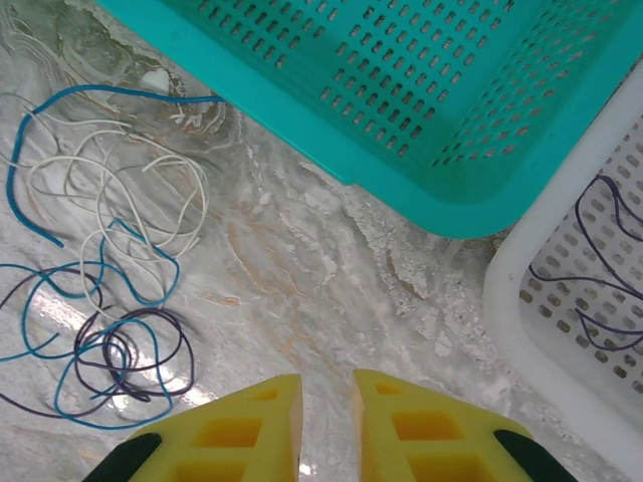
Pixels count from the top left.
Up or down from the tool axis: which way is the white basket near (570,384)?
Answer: Down.
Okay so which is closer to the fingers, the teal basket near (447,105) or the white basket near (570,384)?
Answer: The white basket.
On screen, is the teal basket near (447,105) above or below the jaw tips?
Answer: Above.
